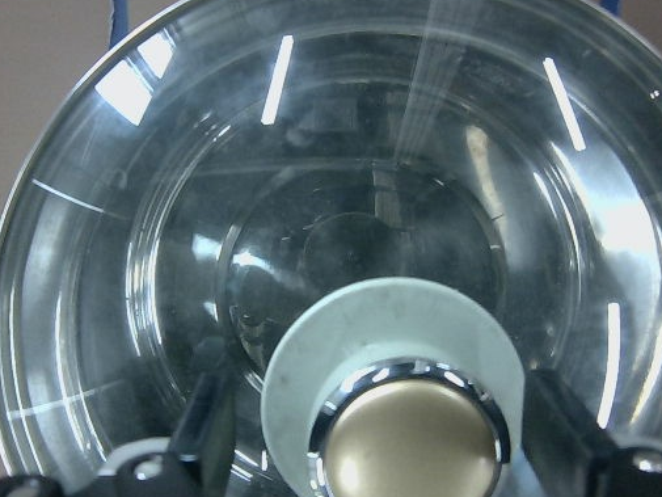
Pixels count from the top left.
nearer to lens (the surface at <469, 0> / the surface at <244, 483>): the surface at <469, 0>
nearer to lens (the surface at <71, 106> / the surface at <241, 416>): the surface at <241, 416>
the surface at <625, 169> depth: 19.7 cm
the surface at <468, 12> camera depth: 18.2 cm
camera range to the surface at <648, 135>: 18.4 cm
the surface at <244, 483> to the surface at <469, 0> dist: 17.9 cm
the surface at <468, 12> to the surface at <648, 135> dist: 6.6 cm
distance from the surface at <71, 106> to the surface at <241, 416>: 10.3 cm
